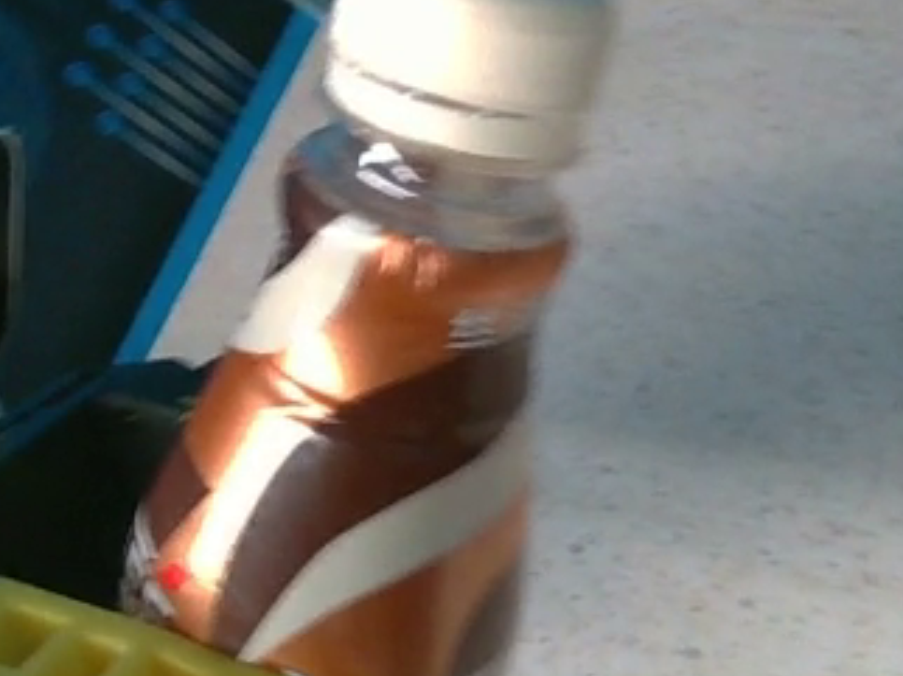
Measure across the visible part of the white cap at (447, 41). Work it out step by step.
Physical size ≈ 3.3 cm
Endpoints: (330, 7), (594, 84)
Size in pixels = √((594 - 330)² + (84 - 7)²) = 275 px
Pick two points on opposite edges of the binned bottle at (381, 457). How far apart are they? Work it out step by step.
Physical size ≈ 4.9 cm
Endpoints: (186, 426), (529, 482)
Size in pixels = √((529 - 186)² + (482 - 426)²) = 348 px
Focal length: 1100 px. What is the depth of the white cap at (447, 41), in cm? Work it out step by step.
Distance from the camera = focal length × physical size / size in pixels = 1100 × 3.3 / 275 = 13.2 cm
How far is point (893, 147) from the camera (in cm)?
43.8
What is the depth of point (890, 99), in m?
0.450
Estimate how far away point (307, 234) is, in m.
0.137
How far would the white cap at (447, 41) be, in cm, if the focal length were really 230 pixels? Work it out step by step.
Distance from the camera = focal length × physical size / size in pixels = 230 × 3.3 / 275 = 2.8 cm
